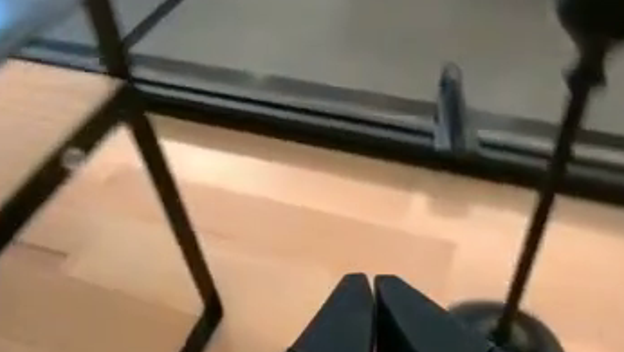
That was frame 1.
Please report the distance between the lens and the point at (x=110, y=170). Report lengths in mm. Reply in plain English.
Looks like 386mm.
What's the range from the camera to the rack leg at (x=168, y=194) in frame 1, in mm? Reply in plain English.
Maybe 240mm.
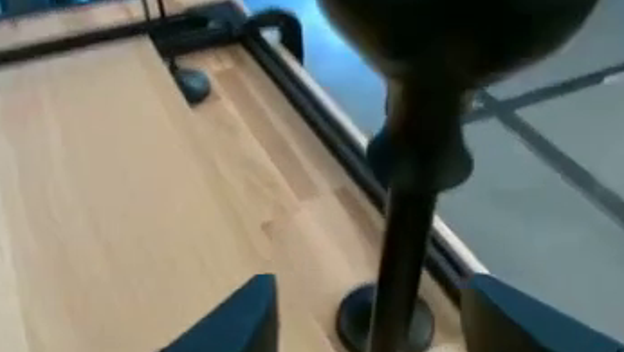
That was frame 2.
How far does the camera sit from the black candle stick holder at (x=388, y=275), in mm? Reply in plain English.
The camera is 80mm from the black candle stick holder at (x=388, y=275).
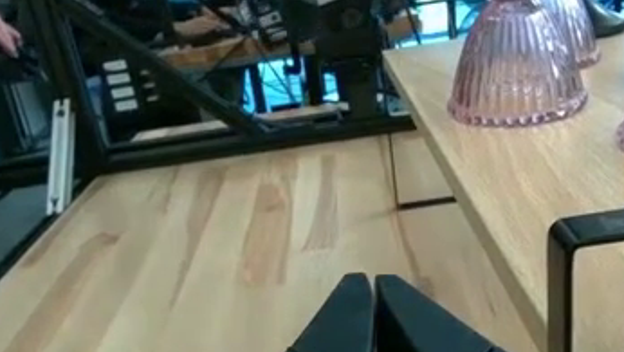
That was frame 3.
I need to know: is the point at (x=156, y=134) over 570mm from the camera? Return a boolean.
True
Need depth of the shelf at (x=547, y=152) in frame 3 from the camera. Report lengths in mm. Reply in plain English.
I'd say 243mm.
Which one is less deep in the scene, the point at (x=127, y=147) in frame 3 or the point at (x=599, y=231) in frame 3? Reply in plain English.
Looks like the point at (x=599, y=231) in frame 3.
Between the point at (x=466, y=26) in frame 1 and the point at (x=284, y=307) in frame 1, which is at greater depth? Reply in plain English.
The point at (x=466, y=26) in frame 1, I'd say.
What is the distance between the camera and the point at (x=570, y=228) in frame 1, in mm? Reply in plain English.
Around 320mm.
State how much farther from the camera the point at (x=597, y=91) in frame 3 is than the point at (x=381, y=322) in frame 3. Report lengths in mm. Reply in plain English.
My estimate is 221mm.
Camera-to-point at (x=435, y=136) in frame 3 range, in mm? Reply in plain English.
285mm from the camera.
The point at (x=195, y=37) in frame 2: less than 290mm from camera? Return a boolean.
False
